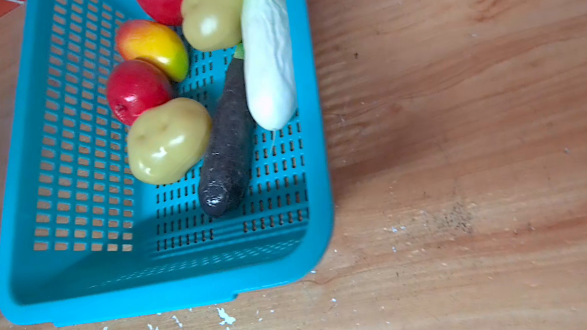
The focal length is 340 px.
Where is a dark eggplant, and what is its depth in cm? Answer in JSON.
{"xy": [227, 148], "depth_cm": 28.8}
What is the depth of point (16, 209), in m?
0.259
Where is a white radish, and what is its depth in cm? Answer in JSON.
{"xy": [268, 56], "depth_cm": 27.5}
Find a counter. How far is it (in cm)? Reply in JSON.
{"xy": [531, 107], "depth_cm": 25.1}
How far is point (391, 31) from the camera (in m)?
0.301
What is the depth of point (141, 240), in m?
0.337
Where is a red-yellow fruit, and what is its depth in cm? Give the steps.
Pixel: (152, 47)
Endpoints: (119, 31), (188, 61)
Apparent size = sqrt((188 - 119)^2 + (61 - 31)^2) = 75 px
Physical size ≈ 7.3 cm
Depth = focal length * physical size / apparent size = 340 * 7.3 / 75 = 33.1 cm
